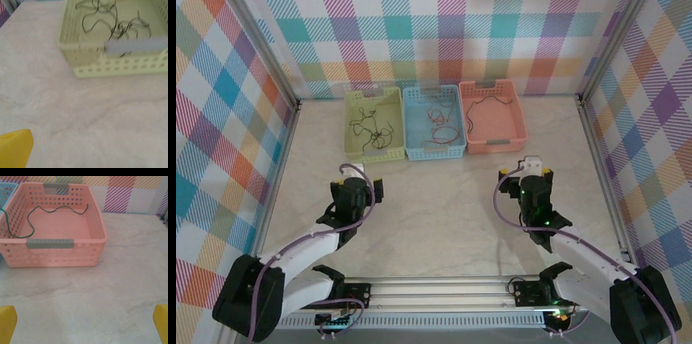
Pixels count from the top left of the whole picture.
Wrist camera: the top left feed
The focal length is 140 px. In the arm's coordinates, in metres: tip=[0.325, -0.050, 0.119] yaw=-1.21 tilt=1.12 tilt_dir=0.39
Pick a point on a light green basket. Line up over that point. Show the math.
Light green basket: at (129, 64)
Spot straight below the gripper: (104, 161)
Gap right in the picture ≈ 0.044 m
Gap up in the picture ≈ 0.127 m
Picture right, in the arm's axes = (cos(yaw), sin(yaw)) = (cos(-1.21), sin(-1.21)) = (0.353, -0.936)
Picture up, in the arm's axes = (-sin(yaw), cos(yaw)) = (0.936, 0.353)
Move = gap right * picture right + gap up * picture up = 0.044 * (0.353, -0.936) + 0.127 * (0.936, 0.353) = (0.134, 0.004) m
New position = tip + move = (0.325, -0.050) + (0.134, 0.004) = (0.459, -0.046) m
Length of the move = sqrt(0.134^2 + 0.004^2) = 0.134 m
Lined up already (within 0.02 m)? 0.134 >= 0.02, so no
